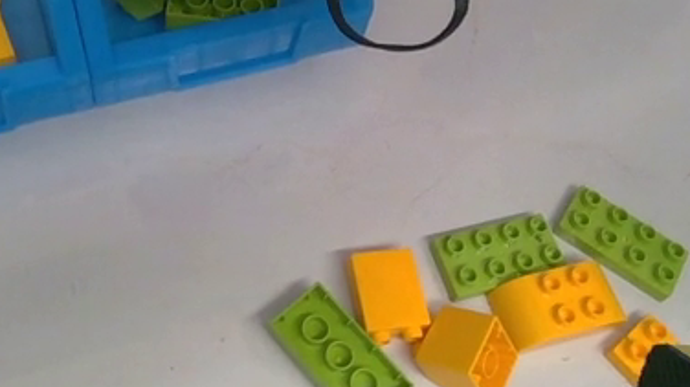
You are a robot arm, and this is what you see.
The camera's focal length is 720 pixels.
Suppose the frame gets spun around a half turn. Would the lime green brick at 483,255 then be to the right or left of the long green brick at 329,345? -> left
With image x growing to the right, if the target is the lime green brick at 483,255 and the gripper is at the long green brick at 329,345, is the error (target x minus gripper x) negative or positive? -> positive
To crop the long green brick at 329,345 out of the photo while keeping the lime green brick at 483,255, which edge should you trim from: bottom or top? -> bottom
